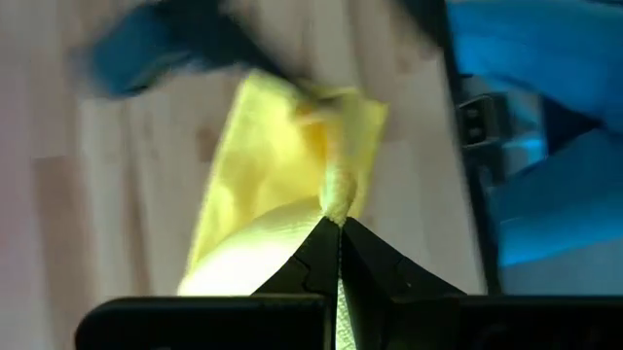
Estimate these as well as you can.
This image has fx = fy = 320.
Checking: how far is point [110, 173] from my camera right now?
[A] 281 mm
[B] 588 mm
-> A
Camera distance of point [390, 38]?
[A] 185 mm
[B] 104 mm
[C] 329 mm
[D] 59 mm
-> C
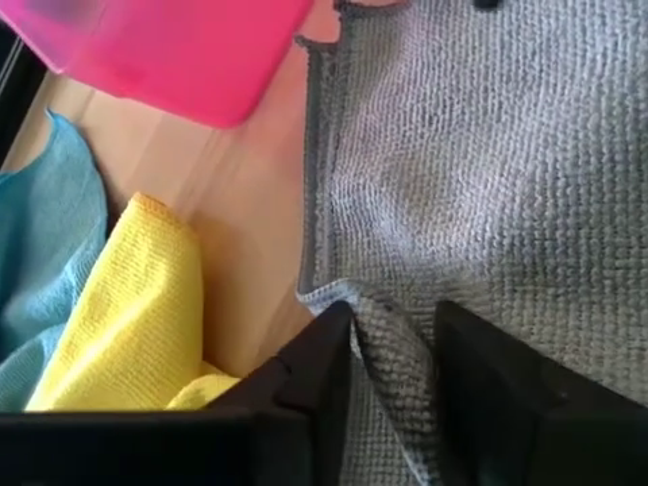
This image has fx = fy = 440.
Checking: how far is point [273, 35] from my camera right now?
[A] 174 mm
[B] 294 mm
[C] 496 mm
[D] 839 mm
-> A
Camera distance of point [324, 107]?
[A] 73 mm
[B] 157 mm
[C] 337 mm
[D] 34 mm
-> B
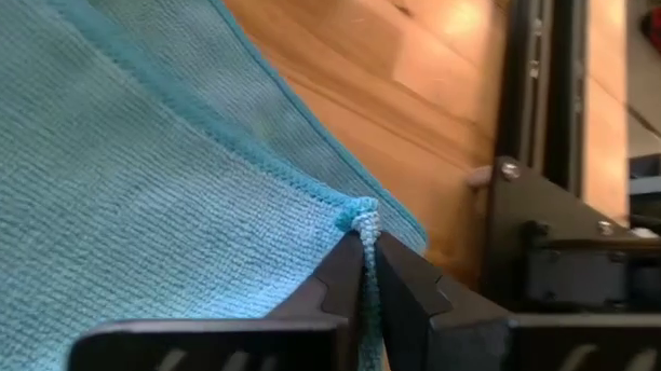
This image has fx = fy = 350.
Checking: how far is point [145, 205] from my camera right now?
[A] 248 mm
[B] 30 mm
[C] 122 mm
[D] 60 mm
-> C
Camera distance of point [252, 153]?
[A] 58 mm
[B] 37 mm
[C] 92 mm
[D] 144 mm
-> D
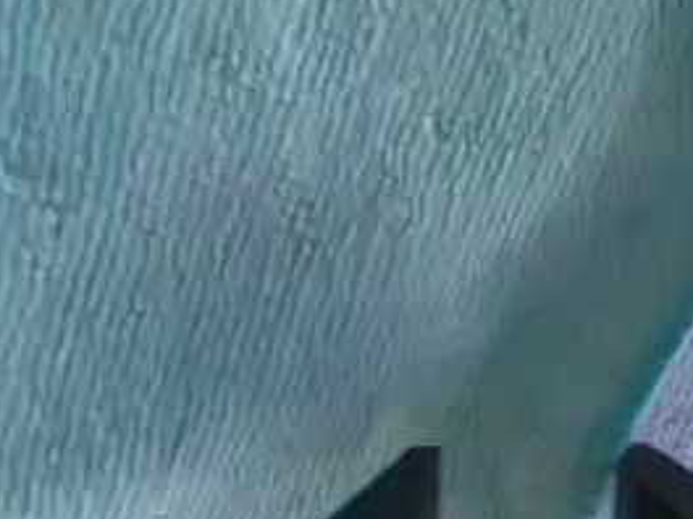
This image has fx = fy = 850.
Checking: how far is point [591, 410] from my camera right now?
[A] 82 mm
[B] 124 mm
[C] 54 mm
-> B
Camera distance of point [255, 391]?
[A] 116 mm
[B] 205 mm
-> A
